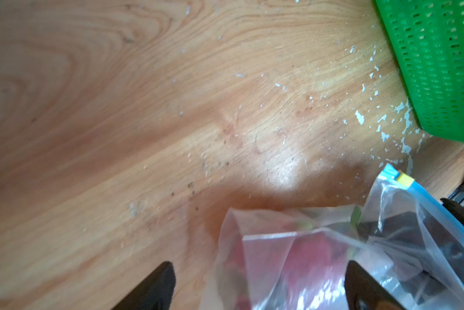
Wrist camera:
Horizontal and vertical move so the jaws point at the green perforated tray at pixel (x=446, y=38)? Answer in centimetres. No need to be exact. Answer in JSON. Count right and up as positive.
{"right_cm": 17, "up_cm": 11}
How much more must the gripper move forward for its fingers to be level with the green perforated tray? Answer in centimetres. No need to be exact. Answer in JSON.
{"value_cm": 14}
